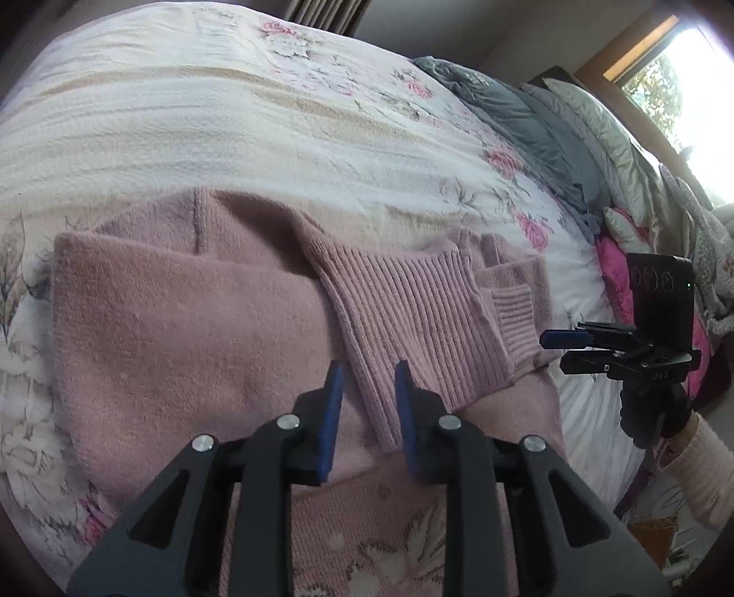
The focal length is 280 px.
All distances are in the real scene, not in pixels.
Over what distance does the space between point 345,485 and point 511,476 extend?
117mm

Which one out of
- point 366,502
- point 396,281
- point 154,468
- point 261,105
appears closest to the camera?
point 154,468

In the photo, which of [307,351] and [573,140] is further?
[573,140]

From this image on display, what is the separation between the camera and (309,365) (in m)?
0.151

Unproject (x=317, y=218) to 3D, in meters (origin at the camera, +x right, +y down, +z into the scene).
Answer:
(-0.041, -0.065, 0.213)

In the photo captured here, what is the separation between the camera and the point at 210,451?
0.062m

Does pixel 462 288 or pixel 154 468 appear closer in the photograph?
pixel 154 468

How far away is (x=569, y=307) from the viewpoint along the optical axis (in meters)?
0.384

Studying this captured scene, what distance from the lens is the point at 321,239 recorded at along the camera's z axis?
0.177 m

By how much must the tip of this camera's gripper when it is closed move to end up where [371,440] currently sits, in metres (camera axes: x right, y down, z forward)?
(0.001, 0.049, 0.025)

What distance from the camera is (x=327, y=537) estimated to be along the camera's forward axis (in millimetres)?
122

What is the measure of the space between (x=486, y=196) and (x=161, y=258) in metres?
0.417

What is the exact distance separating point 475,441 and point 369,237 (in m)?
0.197

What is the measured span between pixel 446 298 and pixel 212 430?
0.191 meters

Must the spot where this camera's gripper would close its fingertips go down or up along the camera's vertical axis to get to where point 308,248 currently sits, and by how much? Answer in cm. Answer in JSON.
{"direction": "up", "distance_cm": 6.9}

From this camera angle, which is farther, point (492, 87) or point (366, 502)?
point (492, 87)

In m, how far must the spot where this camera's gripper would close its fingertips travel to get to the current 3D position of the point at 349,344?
0.039

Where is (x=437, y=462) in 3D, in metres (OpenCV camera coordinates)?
(0.018, 0.043, 0.066)

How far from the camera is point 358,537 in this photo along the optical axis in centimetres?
13.3

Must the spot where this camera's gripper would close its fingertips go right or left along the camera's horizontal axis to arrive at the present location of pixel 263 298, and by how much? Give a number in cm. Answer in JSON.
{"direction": "left", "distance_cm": 5.8}

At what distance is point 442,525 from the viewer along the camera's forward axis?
17.2 centimetres

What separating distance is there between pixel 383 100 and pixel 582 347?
481mm

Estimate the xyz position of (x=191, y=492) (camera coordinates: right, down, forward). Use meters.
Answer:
(-0.044, 0.047, 0.047)

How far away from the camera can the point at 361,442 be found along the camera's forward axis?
0.151 metres

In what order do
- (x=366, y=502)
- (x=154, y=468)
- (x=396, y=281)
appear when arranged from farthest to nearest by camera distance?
(x=396, y=281)
(x=366, y=502)
(x=154, y=468)

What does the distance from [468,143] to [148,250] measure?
1.859ft

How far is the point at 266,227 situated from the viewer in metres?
0.170
